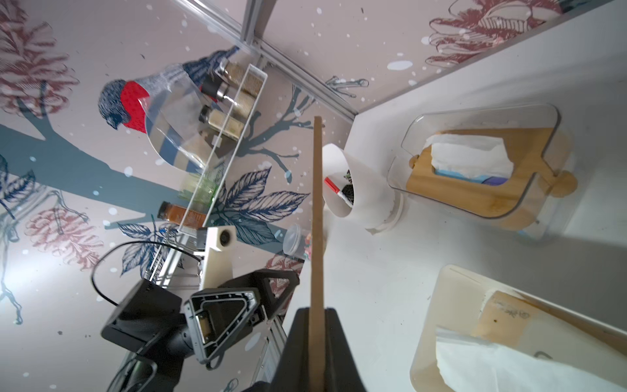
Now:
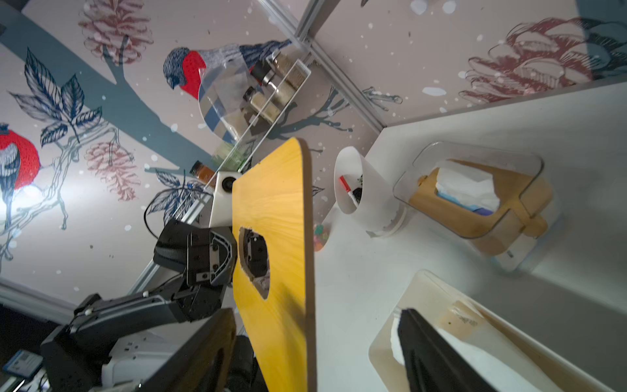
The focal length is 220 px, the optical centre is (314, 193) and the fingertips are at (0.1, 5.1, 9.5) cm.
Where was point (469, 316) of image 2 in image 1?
[516, 307]
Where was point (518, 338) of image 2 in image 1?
[586, 324]
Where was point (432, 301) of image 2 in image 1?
[467, 298]
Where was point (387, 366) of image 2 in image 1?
[437, 389]
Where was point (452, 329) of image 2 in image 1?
[502, 329]
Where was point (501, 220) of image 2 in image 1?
[529, 188]
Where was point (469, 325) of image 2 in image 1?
[519, 318]
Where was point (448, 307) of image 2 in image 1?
[488, 301]
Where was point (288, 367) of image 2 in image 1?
out of view
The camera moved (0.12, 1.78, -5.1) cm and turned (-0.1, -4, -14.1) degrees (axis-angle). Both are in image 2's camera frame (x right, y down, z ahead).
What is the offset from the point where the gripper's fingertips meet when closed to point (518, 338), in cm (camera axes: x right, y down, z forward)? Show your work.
Same point in image 1: (586, 324)
Lens distortion: small
With the camera's turn undone = (586, 324) rotated by (0.1, 4, 14.1) degrees = (582, 405)
Shift in y = 405 - 338 = 67 px
Pixels from centre = 405 - 193 = 212 px
Depth = (focal length * move down - pixels from centre * move ahead) / shift = (220 * 1.78 - 212 * (-5.1)) / 67 = (391.6 - (-1081.2)) / 67 = 1472.8 / 67 = 22.0 cm
Right of the camera ~ 20.4 cm
Down from the camera ~ 13.6 cm
From the fingertips = (right, down, depth) - fingertips = (20.4, 13.6, 22.0) - (0.1, 5.1, 9.5) = (20.3, 8.5, 12.5) cm
Between the fingers? no
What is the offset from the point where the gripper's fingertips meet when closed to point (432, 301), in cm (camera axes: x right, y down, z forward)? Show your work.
Same point in image 1: (467, 298)
Lens distortion: small
With the camera's turn undone = (467, 298) rotated by (0.1, 4, 14.1) degrees = (458, 340)
Shift in y = 340 - 301 = 39 px
Pixels from centre = 340 - 193 = 147 px
Depth = (focal length * move down - pixels from centre * move ahead) / shift = (220 * 1.78 - 147 * (-5.1)) / 39 = (391.6 - (-749.7)) / 39 = 1141.3 / 39 = 29.3 cm
Right of the camera ~ 15.8 cm
Down from the camera ~ 13.3 cm
From the fingertips = (right, down, depth) - fingertips = (15.8, 13.3, 29.3) - (0.1, 5.1, 9.5) = (15.7, 8.2, 19.8) cm
Between the fingers? no
